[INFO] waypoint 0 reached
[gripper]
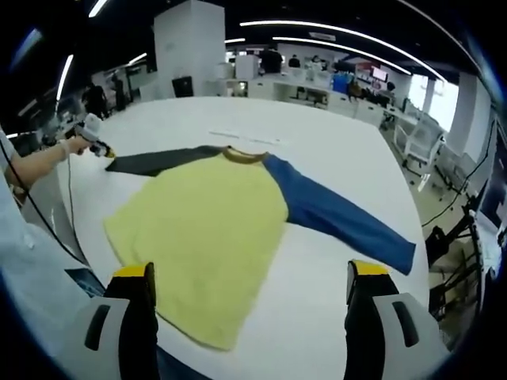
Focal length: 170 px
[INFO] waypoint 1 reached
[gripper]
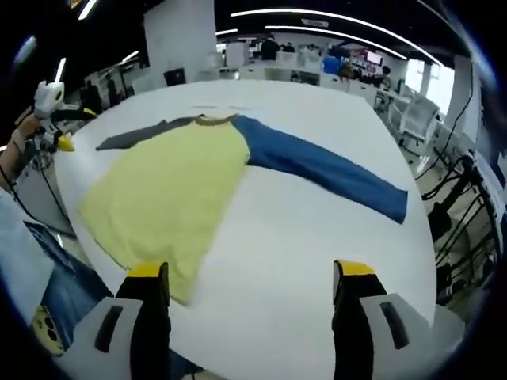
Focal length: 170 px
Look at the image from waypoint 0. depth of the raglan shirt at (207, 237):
26.9 cm
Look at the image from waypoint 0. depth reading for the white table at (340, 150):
50.0 cm
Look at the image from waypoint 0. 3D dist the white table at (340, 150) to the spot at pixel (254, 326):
54.9 cm
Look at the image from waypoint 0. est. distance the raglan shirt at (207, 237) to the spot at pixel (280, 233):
12.5 cm
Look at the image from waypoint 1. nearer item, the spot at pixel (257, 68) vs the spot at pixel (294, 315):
the spot at pixel (294, 315)
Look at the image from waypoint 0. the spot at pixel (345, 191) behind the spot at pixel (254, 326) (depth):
18.8 cm
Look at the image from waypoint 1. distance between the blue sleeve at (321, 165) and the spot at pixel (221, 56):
282.0 cm
